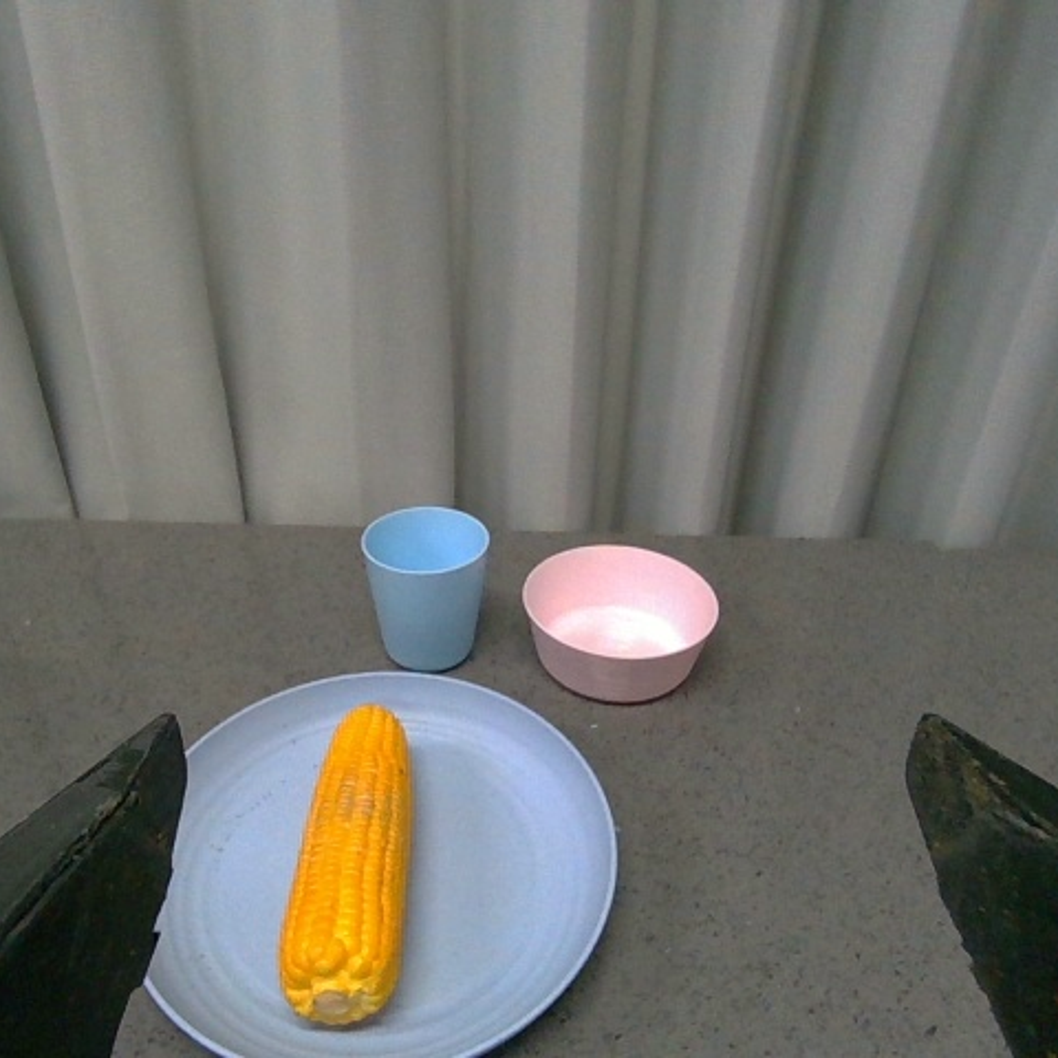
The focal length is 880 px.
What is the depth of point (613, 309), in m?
0.644
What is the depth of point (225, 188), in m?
0.601
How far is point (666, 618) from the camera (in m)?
0.581
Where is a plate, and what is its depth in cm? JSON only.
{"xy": [512, 876], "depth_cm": 41.5}
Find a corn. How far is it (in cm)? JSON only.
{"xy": [340, 937], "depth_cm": 33.7}
